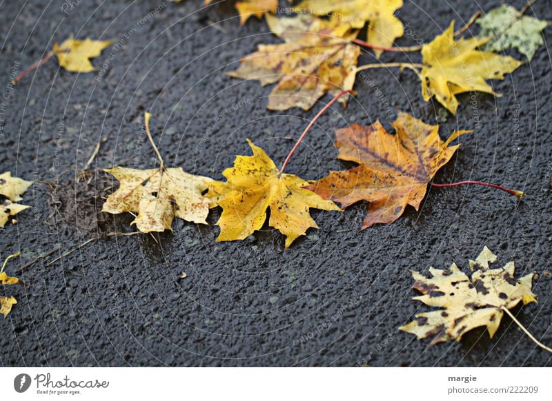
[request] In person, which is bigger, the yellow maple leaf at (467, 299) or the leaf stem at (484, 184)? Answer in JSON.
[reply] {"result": "yellow maple leaf"}
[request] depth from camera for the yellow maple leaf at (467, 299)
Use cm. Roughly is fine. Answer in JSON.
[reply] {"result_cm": 61}
